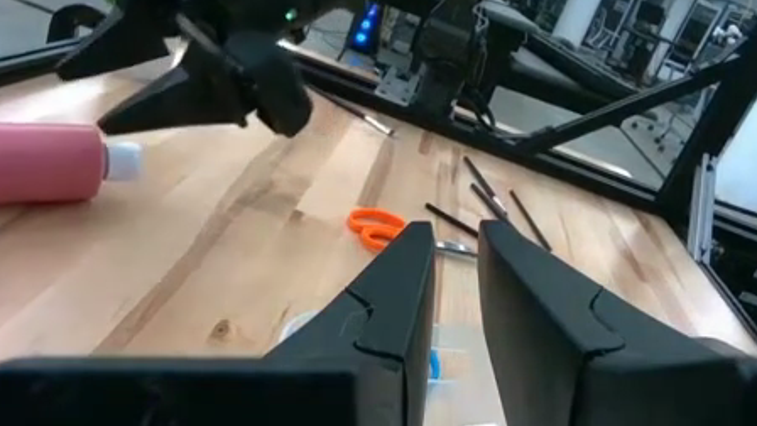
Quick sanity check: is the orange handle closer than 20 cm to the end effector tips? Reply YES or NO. NO
